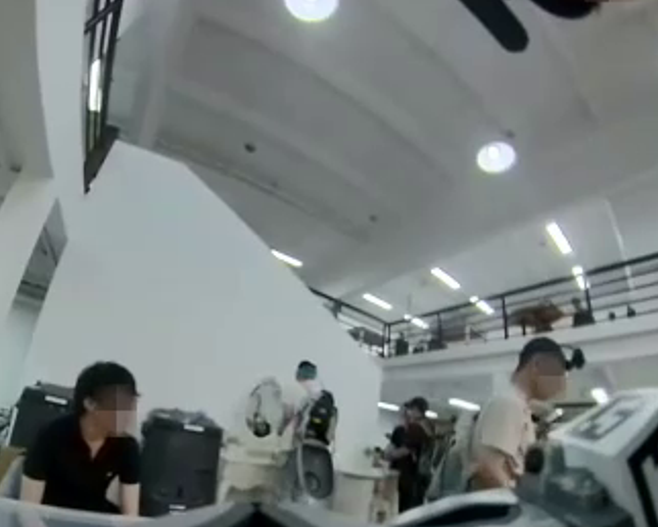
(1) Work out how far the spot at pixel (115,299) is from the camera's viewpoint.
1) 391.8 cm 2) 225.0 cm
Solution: 2
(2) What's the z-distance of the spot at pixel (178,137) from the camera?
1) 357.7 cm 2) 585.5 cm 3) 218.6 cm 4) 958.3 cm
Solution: 2
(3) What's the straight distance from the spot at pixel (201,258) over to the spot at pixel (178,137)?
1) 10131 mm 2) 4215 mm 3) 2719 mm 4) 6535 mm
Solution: 2
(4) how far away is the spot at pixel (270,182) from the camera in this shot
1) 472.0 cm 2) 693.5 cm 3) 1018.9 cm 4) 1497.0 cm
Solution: 2
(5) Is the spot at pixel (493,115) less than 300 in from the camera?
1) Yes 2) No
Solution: 1
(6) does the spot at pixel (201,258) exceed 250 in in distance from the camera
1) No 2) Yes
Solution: 1
